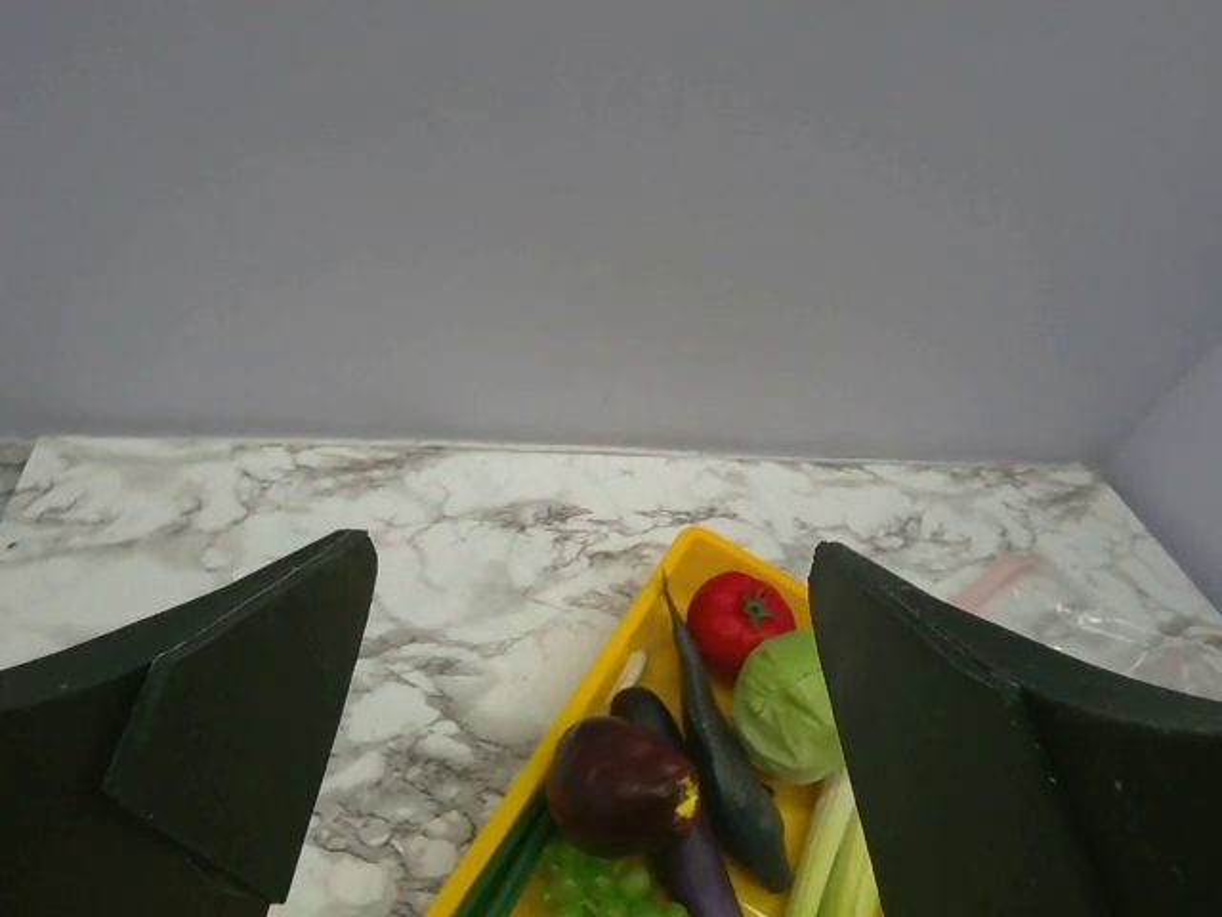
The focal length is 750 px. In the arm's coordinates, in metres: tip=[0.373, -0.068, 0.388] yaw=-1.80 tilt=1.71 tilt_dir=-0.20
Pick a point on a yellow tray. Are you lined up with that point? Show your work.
Yellow tray: pixel (697, 554)
Spot straight below the gripper: below the picture
Error right in the picture ≈ 0.147 m
Error up in the picture ≈ 0.292 m
Picture right, in the arm's axes = (cos(yaw), sin(yaw)) = (cos(-1.80), sin(-1.80)) = (-0.227, -0.974)
Picture up, in the arm's axes = (-sin(yaw), cos(yaw)) = (0.974, -0.227)
Move = error right × picture right + error up × picture up = 0.147 × (-0.227, -0.974) + 0.292 × (0.974, -0.227) = (0.251, -0.209) m
Goal = tip + move = (0.373, -0.068) + (0.251, -0.209) = (0.624, -0.277) m
Distance to move = √(0.251² + (-0.209)²) = 0.327 m
Lined up (within 0.02 m)? 0.327 ≥ 0.02, so no
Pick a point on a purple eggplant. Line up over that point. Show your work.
Purple eggplant: pixel (690, 868)
Spot straight below the gripper: below the picture
Error right in the picture ≈ 0.130 m
Error up in the picture ≈ 0.065 m
Picture right, in the arm's axes = (cos(yaw), sin(yaw)) = (cos(-1.80), sin(-1.80)) = (-0.227, -0.974)
Picture up, in the arm's axes = (-sin(yaw), cos(yaw)) = (0.974, -0.227)
Move = error right × picture right + error up × picture up = 0.130 × (-0.227, -0.974) + 0.065 × (0.974, -0.227) = (0.034, -0.141) m
Goal = tip + move = (0.373, -0.068) + (0.034, -0.141) = (0.407, -0.209) m
Distance to move = √(0.034² + (-0.141)²) = 0.145 m
Lined up already (within 0.02 m)? 0.145 ≥ 0.02, so no
